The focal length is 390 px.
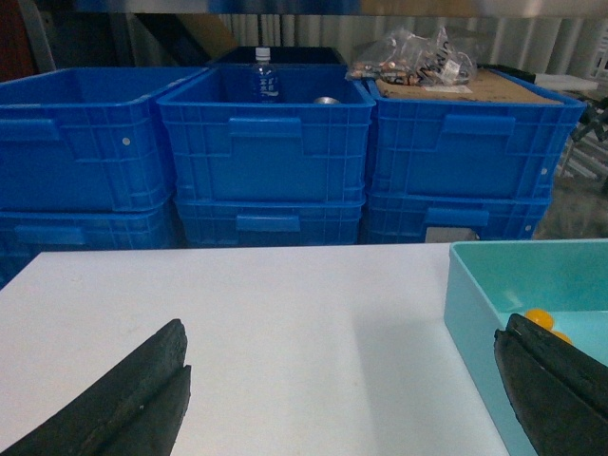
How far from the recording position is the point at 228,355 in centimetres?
40.9

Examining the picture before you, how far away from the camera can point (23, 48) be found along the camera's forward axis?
873 millimetres

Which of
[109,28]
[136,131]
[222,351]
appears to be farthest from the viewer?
[109,28]

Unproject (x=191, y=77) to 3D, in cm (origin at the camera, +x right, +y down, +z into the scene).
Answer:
(-22.3, -29.7, 70.4)

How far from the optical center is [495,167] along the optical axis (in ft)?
2.03

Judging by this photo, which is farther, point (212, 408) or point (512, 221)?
point (512, 221)

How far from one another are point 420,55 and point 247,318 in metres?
0.61

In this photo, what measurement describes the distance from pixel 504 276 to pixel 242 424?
0.32 m

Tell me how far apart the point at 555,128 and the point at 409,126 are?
0.22m

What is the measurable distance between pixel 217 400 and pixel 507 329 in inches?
12.78

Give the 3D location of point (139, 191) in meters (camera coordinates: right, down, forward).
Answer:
(-0.252, -0.068, 0.558)

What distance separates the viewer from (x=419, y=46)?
29.50 inches

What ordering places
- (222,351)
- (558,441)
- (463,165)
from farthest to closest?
1. (463,165)
2. (222,351)
3. (558,441)

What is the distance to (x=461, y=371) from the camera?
0.39 metres

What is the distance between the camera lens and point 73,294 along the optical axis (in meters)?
0.49

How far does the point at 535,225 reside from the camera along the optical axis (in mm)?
666

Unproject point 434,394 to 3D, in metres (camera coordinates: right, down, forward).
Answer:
(0.116, 0.150, 0.366)

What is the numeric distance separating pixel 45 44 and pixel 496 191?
1.00 meters

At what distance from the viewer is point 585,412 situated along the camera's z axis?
2.90 inches

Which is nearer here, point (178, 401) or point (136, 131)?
point (178, 401)

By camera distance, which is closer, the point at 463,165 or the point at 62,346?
the point at 62,346

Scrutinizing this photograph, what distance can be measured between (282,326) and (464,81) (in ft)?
2.05

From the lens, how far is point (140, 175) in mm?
547
